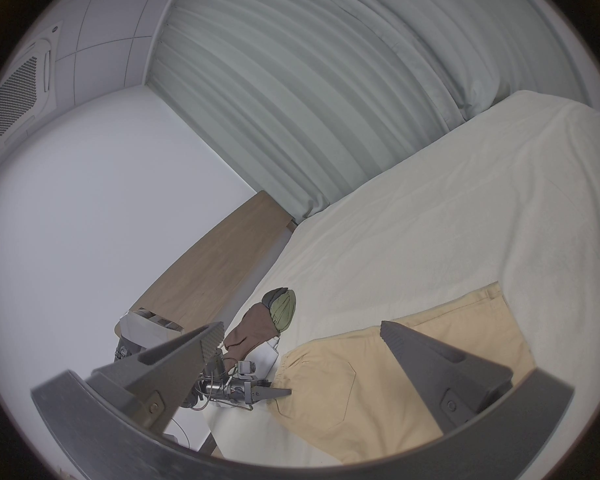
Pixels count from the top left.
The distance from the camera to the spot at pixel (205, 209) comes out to 46.2 inches.
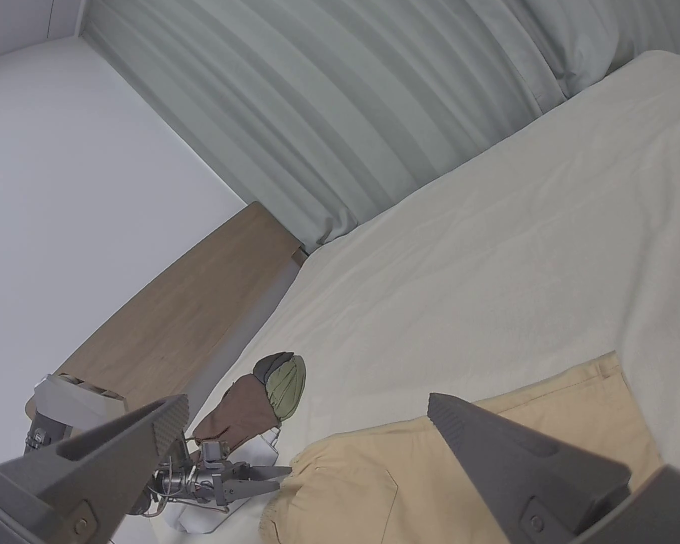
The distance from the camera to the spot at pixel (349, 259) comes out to 40.6 inches.
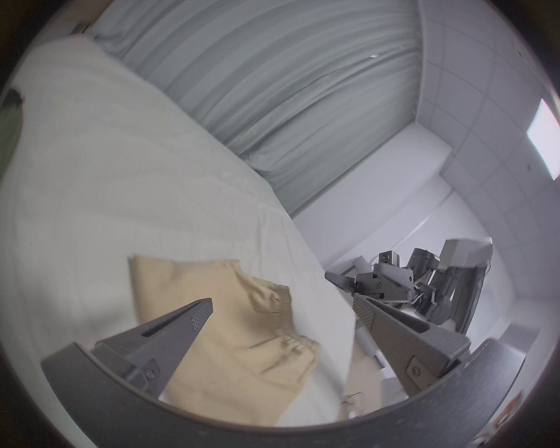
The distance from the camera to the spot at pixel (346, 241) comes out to 72.9 inches.
